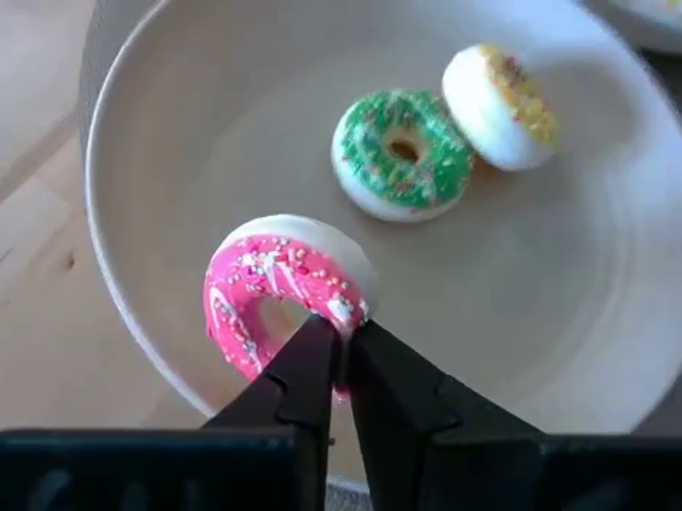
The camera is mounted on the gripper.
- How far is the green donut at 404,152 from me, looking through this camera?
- The green donut at 404,152 sits about 16.2 cm away.
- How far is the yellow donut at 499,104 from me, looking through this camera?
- The yellow donut at 499,104 sits about 15.4 cm away.
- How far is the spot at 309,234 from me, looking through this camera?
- The spot at 309,234 sits about 10.3 cm away.
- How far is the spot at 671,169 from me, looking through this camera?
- The spot at 671,169 sits about 16.7 cm away.
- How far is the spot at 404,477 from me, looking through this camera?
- The spot at 404,477 sits about 6.7 cm away.
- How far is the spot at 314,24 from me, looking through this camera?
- The spot at 314,24 sits about 18.2 cm away.
